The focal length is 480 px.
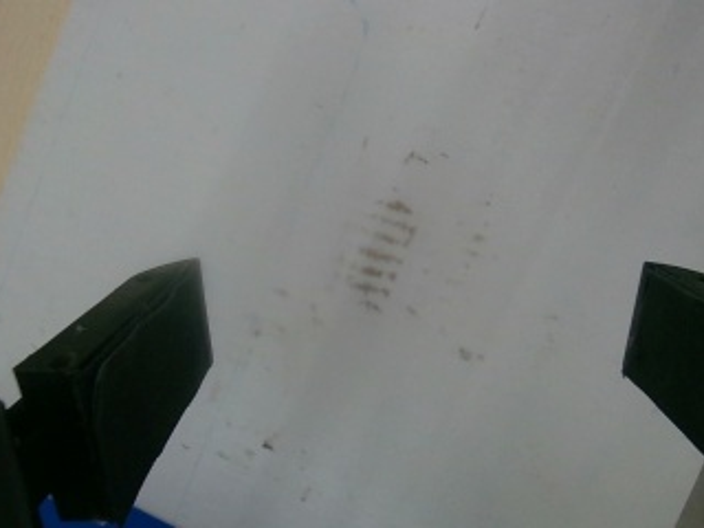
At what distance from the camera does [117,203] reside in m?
0.332

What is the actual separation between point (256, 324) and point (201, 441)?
0.291 feet

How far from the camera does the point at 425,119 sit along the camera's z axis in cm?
30.5

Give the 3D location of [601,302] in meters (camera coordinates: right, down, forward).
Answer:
(0.157, 0.024, 0.293)

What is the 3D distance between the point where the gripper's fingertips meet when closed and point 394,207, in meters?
0.201

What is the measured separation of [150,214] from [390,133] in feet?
0.560

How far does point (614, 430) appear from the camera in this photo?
11.55 inches

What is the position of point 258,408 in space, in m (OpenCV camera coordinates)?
(-0.062, 0.096, 0.321)

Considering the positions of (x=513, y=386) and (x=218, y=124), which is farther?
(x=218, y=124)

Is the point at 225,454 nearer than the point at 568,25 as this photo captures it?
No

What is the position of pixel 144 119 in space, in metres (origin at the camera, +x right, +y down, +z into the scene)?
(-0.141, -0.098, 0.329)

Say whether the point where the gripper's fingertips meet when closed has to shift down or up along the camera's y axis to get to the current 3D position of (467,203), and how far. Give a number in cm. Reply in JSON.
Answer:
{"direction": "up", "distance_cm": 4.6}

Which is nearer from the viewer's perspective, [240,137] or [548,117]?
[548,117]

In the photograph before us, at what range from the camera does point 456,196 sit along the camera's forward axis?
11.95 inches

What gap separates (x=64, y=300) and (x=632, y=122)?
394 mm

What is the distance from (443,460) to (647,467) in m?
0.128

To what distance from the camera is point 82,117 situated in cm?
33.5

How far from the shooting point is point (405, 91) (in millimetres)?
307

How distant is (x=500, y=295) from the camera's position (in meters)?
0.301

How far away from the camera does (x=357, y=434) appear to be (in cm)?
31.3

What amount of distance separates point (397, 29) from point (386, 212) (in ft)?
0.388

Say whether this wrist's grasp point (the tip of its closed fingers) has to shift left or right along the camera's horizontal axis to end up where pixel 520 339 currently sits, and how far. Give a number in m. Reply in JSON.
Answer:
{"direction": "right", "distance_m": 0.093}

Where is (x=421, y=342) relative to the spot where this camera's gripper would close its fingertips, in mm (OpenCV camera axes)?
(31, 43, 194)

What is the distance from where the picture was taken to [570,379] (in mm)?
296

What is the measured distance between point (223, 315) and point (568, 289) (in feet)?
0.739
